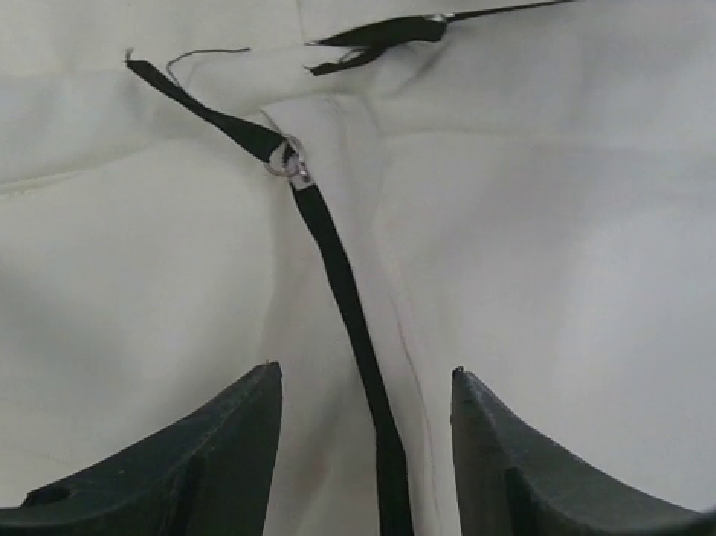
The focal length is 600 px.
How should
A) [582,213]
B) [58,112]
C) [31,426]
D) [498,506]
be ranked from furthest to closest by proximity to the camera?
1. [582,213]
2. [58,112]
3. [31,426]
4. [498,506]

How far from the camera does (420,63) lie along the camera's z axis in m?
0.21

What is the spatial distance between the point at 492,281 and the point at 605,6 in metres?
0.10

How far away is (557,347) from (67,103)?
0.587 ft

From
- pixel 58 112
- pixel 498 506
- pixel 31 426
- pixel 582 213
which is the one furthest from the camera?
pixel 582 213

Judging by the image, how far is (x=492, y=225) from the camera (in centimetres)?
20.6

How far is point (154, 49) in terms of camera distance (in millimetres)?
195

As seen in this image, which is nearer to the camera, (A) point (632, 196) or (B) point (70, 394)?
(B) point (70, 394)

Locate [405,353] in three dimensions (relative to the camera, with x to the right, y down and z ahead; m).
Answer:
(0.016, 0.029, 0.202)

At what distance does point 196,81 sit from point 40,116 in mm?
47

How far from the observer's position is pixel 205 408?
11.4cm

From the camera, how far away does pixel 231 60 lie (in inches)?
7.80

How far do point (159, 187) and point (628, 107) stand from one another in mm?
165

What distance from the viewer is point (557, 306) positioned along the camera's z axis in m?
0.21

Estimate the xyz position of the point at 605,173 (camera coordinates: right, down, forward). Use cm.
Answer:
(9.0, -3.5, 21.2)

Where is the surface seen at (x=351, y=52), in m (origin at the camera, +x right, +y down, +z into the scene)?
(-0.002, -0.072, 0.202)

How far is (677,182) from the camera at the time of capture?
0.21m

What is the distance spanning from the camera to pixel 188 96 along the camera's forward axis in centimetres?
19.0

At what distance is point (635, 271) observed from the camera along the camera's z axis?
8.26 inches

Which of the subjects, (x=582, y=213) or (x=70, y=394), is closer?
(x=70, y=394)

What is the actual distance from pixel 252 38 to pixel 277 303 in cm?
8.8

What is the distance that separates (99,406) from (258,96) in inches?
4.18

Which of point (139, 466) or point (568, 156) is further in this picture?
point (568, 156)
